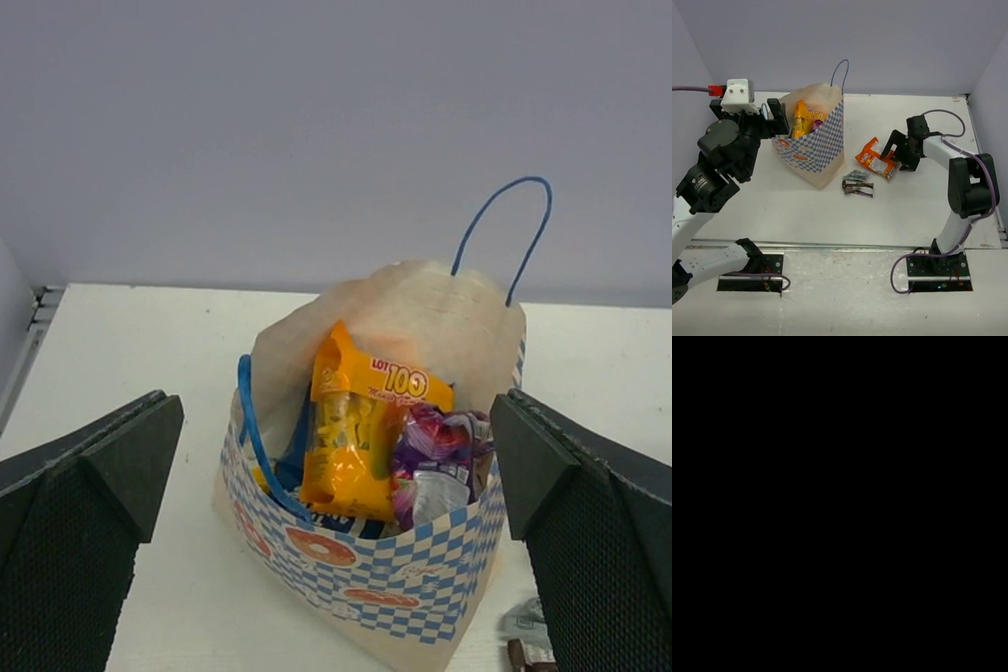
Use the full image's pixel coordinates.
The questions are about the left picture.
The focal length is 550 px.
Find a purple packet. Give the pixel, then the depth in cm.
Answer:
[435,441], 46.1 cm

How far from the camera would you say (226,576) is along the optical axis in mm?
547

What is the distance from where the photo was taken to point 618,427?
0.683 metres

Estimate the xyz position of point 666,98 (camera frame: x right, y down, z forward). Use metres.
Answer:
(0.368, -0.264, 0.585)

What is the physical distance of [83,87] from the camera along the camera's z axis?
57.9cm

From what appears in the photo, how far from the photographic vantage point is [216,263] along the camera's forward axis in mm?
765

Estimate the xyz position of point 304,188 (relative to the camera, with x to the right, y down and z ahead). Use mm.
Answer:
(-38, -181, 673)

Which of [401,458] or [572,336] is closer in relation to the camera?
[401,458]

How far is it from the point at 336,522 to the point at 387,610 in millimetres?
114

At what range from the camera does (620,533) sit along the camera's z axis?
0.065 m

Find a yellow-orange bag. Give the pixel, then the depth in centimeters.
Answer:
(358, 435), 48.5 centimeters

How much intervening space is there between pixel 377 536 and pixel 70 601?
44.4 cm

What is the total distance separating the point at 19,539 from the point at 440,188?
2.120 feet

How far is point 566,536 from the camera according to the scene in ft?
0.246

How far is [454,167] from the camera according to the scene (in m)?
0.650

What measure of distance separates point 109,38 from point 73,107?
93 mm

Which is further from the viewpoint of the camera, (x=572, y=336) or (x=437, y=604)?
(x=572, y=336)

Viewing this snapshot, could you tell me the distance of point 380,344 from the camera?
1.912 feet

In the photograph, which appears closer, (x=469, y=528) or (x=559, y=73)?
(x=469, y=528)
